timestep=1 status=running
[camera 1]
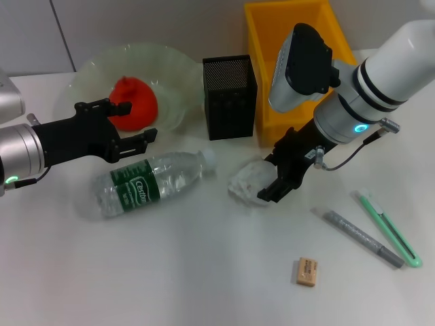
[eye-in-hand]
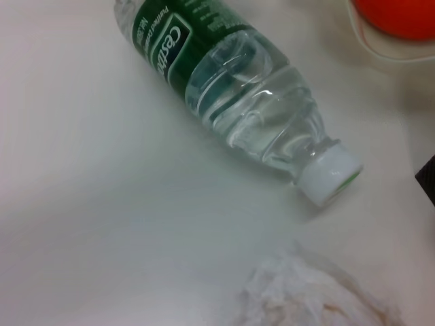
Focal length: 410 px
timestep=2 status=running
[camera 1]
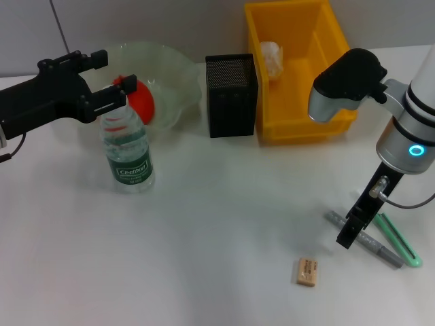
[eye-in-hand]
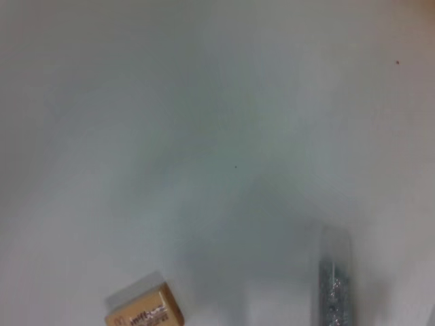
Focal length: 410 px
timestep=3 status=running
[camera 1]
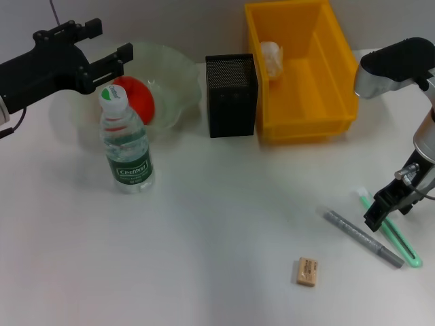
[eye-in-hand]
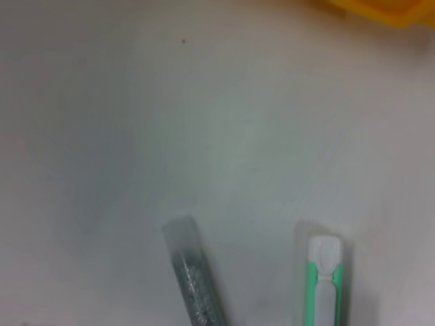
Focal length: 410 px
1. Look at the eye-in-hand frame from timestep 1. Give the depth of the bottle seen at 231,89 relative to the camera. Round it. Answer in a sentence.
It's roughly 21 centimetres from the lens.
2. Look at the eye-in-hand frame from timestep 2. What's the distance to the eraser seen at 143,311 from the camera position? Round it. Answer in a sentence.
It's roughly 20 centimetres from the lens.
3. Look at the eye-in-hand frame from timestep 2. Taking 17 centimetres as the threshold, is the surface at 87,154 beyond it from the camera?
Yes
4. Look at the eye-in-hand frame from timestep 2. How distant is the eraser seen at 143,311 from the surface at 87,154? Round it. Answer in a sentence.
That's roughly 8 centimetres.
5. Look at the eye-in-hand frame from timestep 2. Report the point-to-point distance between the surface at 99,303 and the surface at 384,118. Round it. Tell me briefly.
Roughly 17 centimetres.
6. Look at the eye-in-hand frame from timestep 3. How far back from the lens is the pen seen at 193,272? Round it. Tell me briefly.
Estimated at 19 centimetres.
